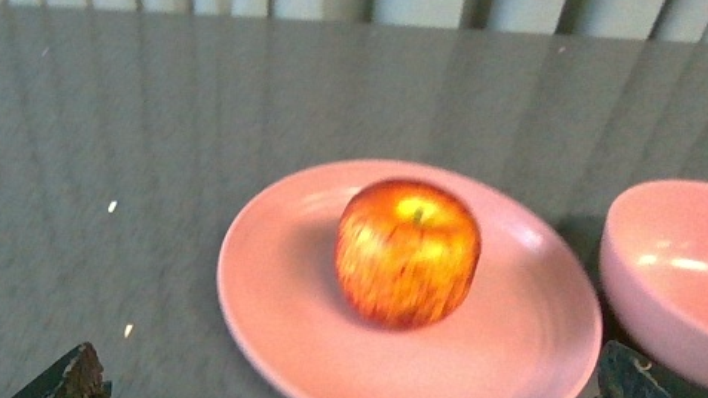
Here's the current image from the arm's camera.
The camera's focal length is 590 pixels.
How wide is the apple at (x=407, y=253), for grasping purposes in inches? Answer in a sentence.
To fit around the apple at (x=407, y=253), the fingers should spread 2.5 inches.
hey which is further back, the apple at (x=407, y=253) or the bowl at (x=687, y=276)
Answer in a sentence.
Depth comparison of the apple at (x=407, y=253) and the bowl at (x=687, y=276): the farther is the bowl.
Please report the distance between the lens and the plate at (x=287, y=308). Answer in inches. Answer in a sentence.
As far as I can tell, the plate at (x=287, y=308) is 12.3 inches from the camera.
